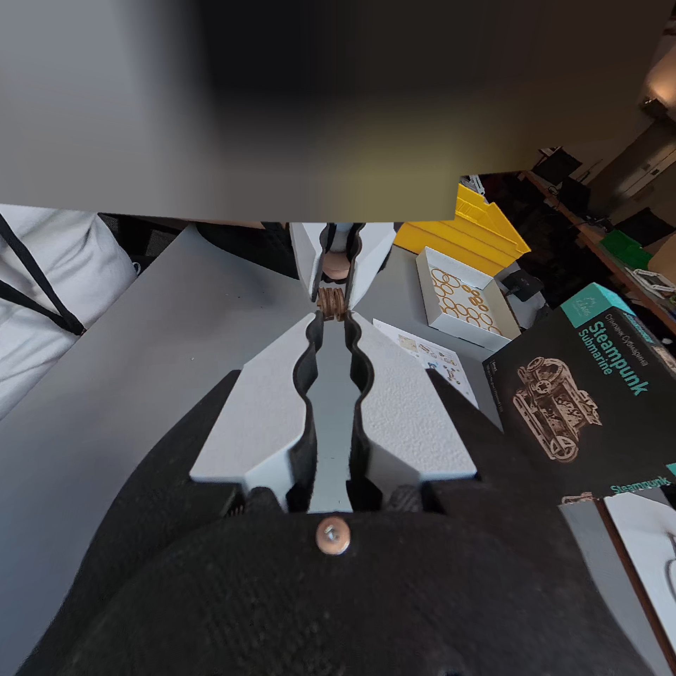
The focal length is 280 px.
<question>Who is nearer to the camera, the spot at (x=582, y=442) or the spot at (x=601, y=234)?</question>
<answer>The spot at (x=582, y=442)</answer>
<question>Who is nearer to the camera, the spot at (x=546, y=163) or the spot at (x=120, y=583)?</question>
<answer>The spot at (x=120, y=583)</answer>
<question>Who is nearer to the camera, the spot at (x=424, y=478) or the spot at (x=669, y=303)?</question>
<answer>The spot at (x=424, y=478)</answer>
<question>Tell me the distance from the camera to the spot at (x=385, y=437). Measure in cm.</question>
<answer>7.2 cm</answer>
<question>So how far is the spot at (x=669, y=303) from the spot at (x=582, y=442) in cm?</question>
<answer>200.6 cm</answer>
